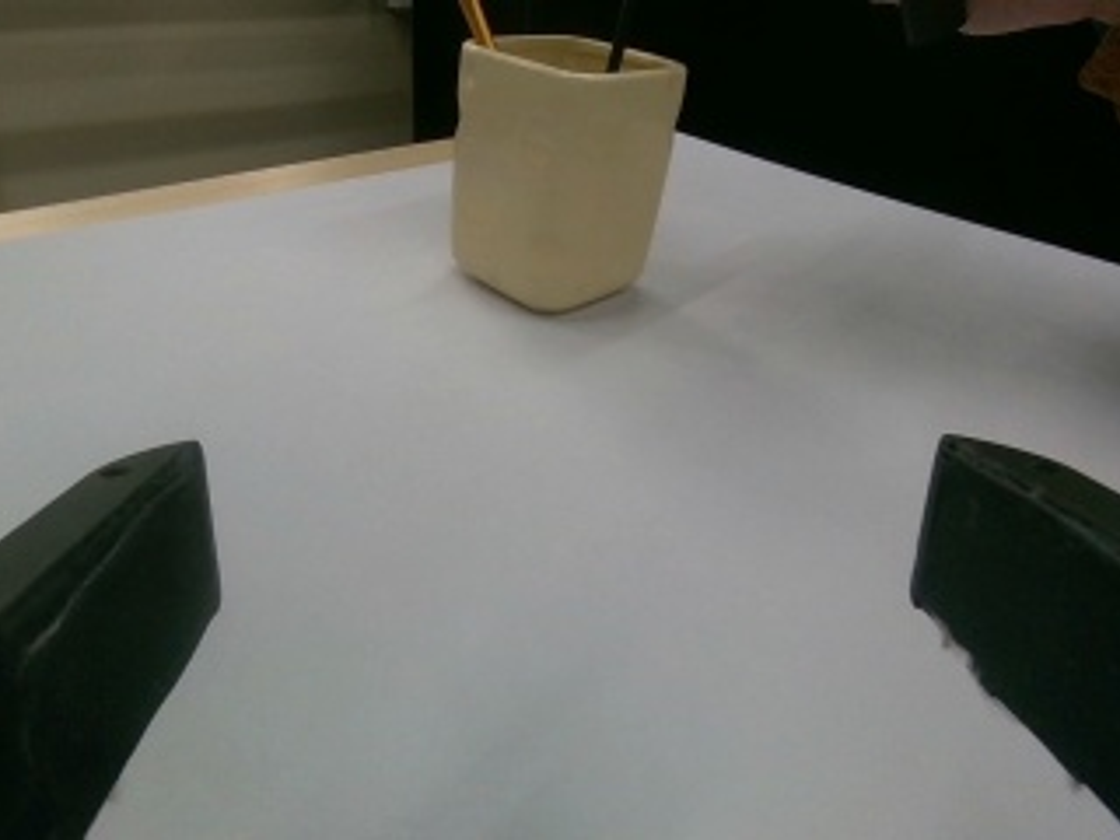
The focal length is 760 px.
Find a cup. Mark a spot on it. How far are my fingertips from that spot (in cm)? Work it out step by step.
Where the fingertips would meet: pixel (555, 470), depth ~ 11.4 cm
Cup: pixel (561, 166), depth ~ 32.1 cm
Forward = object depth - fingertip depth = 32.1 - 11.4 = 20.7 cm
Right of the fingertips ~ 2.0 cm
Down from the fingertips ~ -11.5 cm
Distance = sqrt(forward**2 + right**2 + down**2) = sqrt(20.7**2 + 2.0**2 + (-11.5)**2) = 23.8 cm
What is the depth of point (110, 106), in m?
1.37
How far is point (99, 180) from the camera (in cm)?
141.5
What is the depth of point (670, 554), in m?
0.24
